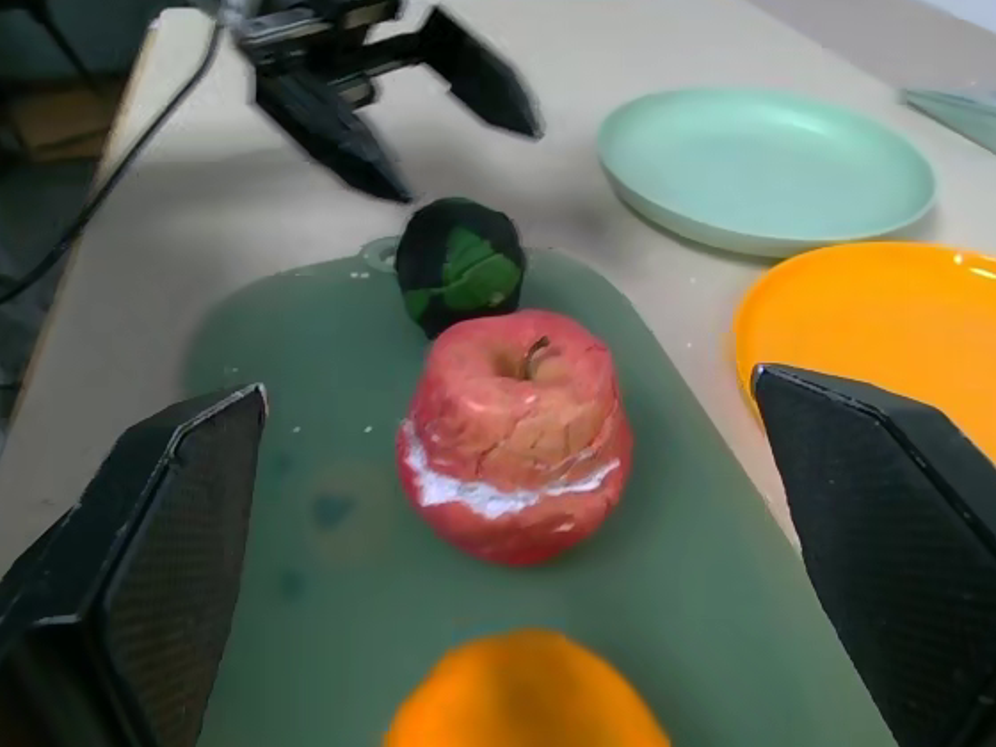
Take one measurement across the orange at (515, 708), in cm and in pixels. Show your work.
Real size ≈ 5.6 cm
Opposite edges: (399, 708), (650, 708)
Apparent size = 650 − 399 = 251 px
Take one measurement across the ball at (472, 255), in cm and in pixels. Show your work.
Real size ≈ 5.3 cm
Opposite edges: (398, 281), (519, 240)
Apparent size = √((519 − 398)² + (281 − 240)²) = 128 px
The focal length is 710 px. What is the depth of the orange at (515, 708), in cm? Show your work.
Distance = focal length × real size / apparent size = 710 × 5.6 / 251 = 15.8 cm
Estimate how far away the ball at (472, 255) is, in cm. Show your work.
Distance = focal length × real size / apparent size = 710 × 5.3 / 128 = 29.4 cm
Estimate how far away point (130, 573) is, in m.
0.06
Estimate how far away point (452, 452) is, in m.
0.21
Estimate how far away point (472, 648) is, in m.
0.17
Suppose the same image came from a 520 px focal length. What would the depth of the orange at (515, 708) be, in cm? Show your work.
Distance = focal length × real size / apparent size = 520 × 5.6 / 251 = 11.6 cm
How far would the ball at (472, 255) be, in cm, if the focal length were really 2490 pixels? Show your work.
Distance = focal length × real size / apparent size = 2490 × 5.3 / 128 = 103.1 cm
